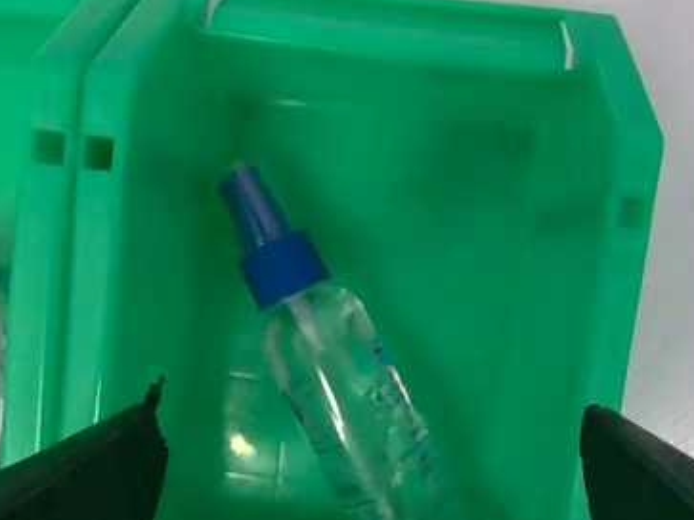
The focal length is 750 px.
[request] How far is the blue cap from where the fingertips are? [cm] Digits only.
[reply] 7.6
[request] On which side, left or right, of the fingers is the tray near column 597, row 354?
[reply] right
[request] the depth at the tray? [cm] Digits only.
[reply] 16.1
